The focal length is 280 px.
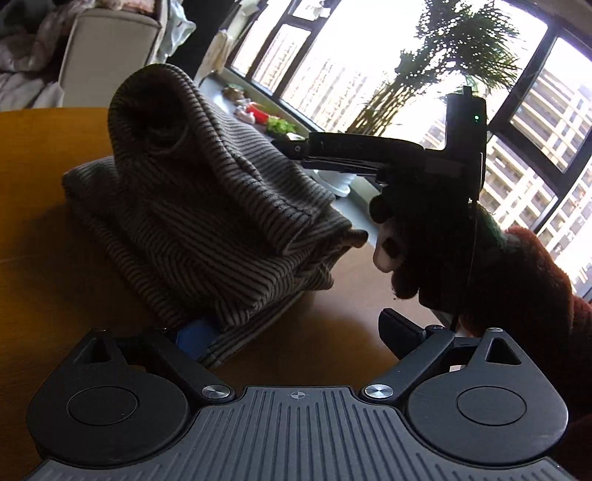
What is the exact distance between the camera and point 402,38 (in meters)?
1.72

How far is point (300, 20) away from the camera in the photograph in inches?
92.22

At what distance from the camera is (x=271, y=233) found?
0.13 meters

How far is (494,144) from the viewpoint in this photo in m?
1.55

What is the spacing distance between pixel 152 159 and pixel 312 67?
2887 millimetres

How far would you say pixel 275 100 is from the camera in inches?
105.08

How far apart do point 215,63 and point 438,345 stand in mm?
1751

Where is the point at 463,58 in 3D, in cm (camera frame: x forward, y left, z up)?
(127.1, -110.8, 123.3)

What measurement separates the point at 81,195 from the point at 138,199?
57mm

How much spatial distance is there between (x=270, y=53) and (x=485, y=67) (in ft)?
8.11

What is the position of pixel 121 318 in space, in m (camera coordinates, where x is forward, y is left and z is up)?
(0.134, 0.102, -0.043)

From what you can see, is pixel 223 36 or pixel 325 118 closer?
pixel 223 36

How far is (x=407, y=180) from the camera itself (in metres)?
0.18

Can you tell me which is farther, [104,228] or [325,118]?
[325,118]

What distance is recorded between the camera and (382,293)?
30.1 cm

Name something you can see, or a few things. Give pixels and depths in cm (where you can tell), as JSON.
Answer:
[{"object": "striped knit garment", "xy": [207, 207], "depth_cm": 13.5}, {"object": "wooden table", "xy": [44, 259]}, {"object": "potted plant", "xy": [444, 74], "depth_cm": 140.4}]

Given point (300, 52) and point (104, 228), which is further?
point (300, 52)

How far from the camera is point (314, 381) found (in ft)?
0.57
